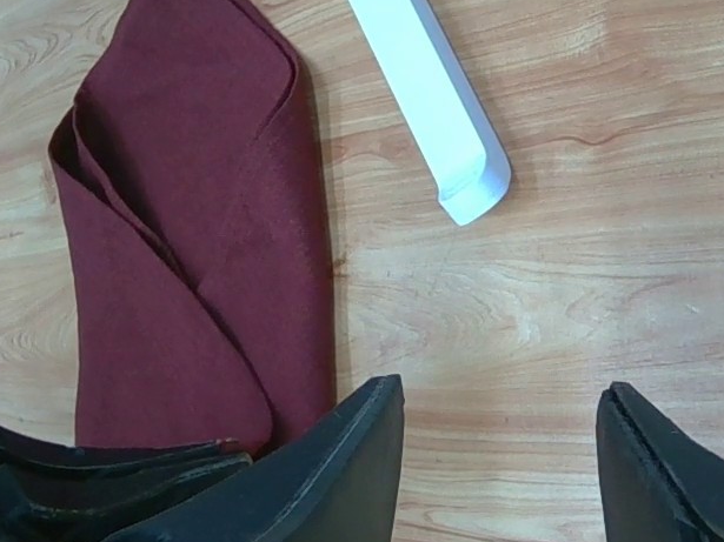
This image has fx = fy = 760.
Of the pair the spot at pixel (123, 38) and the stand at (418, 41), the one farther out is the spot at pixel (123, 38).
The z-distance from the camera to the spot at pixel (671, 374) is 29 cm.
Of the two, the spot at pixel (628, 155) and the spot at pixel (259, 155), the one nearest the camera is the spot at pixel (628, 155).
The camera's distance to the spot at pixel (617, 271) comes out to 31 cm.
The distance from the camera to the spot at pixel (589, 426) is 32 cm.
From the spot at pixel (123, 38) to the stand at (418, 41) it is 26 cm.
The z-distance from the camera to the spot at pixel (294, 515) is 8 cm.
